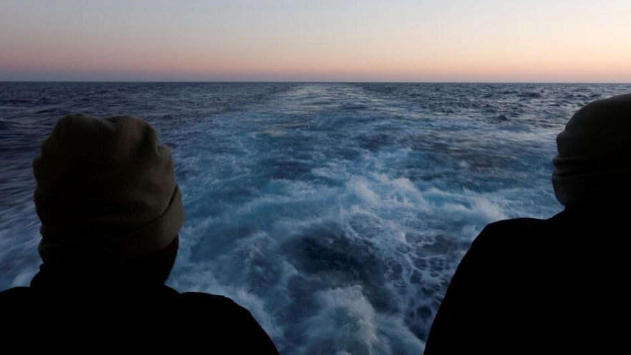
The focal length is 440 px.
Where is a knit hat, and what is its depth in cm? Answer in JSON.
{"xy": [105, 192], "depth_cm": 58.5}
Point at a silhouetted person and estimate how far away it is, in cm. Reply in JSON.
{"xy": [600, 295], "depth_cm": 69.0}
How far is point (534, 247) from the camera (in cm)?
75.1
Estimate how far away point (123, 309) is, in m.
0.566
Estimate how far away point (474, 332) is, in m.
0.841
